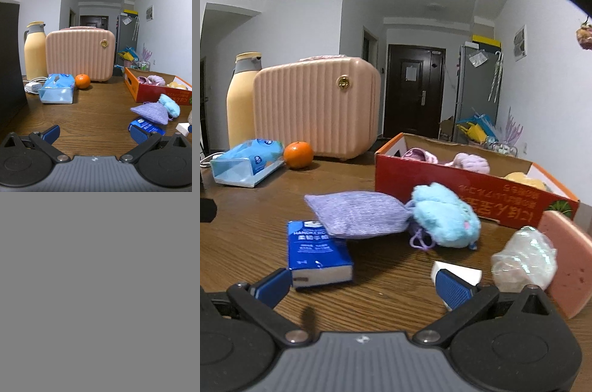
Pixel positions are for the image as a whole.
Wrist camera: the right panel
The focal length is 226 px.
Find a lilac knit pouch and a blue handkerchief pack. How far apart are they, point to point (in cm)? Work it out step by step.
Lilac knit pouch: pixel (360, 214), depth ~ 19.1 cm
Blue handkerchief pack: pixel (315, 253), depth ~ 18.5 cm
Difference across the image ~ 5.0 cm
Depth difference = 19.1 - 18.5 = 0.6 cm
Total distance = sqrt(difference across the image**2 + depth difference**2) = sqrt(5.0**2 + 0.6**2) = 5.0 cm
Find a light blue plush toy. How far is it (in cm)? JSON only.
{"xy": [446, 216], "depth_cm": 21.5}
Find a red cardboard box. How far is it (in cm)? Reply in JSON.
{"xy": [469, 187], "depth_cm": 27.7}
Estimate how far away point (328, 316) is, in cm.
16.0
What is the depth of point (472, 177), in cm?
26.8
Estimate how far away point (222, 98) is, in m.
2.91
